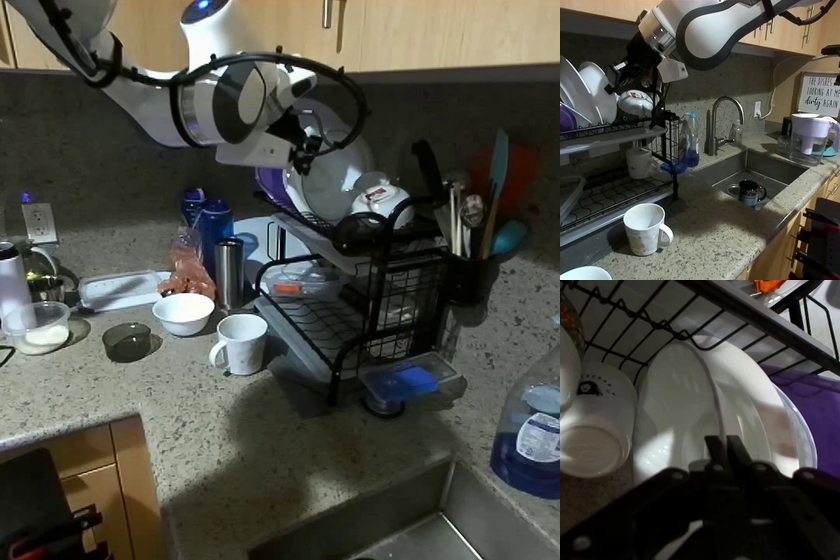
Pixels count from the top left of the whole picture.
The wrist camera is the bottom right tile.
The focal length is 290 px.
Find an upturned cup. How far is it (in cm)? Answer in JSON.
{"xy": [599, 410], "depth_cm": 25.7}
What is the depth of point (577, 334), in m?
0.232
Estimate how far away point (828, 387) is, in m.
0.228
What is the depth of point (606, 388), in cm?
28.2
